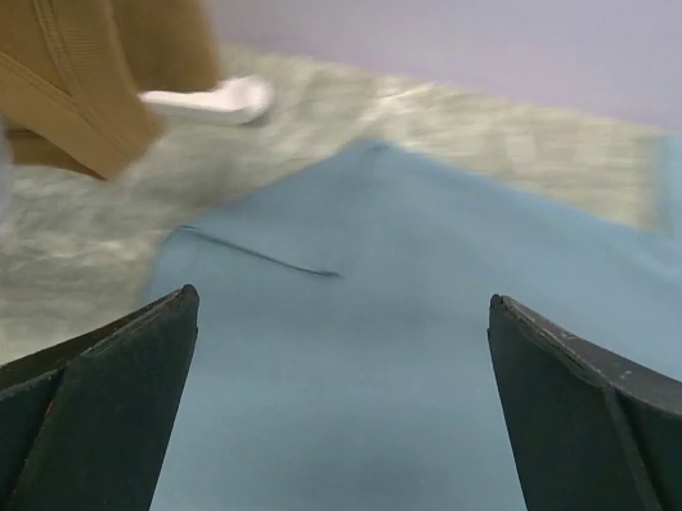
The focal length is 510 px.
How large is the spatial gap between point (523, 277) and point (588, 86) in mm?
186

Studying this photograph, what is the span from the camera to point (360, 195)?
15.86 inches

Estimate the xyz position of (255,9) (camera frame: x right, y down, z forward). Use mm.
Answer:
(-67, -192, 391)

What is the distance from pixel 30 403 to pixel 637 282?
0.46 m

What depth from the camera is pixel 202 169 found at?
1.264ft

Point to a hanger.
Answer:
[236, 99]

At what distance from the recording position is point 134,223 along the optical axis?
364 mm

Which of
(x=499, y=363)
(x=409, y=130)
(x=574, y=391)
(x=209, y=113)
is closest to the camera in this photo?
(x=574, y=391)

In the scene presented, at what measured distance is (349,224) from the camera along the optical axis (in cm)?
39.4

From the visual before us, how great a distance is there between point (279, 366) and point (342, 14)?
269 millimetres

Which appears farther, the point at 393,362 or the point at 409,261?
the point at 409,261

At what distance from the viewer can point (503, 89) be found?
44.9 cm

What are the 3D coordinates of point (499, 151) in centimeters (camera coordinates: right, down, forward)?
(14.1, -9.3, 44.0)

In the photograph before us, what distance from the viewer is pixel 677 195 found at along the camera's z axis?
0.46 meters

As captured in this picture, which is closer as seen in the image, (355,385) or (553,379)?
(553,379)

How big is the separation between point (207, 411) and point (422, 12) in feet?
1.07

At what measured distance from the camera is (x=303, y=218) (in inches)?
15.30

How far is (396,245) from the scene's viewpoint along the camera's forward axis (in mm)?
396
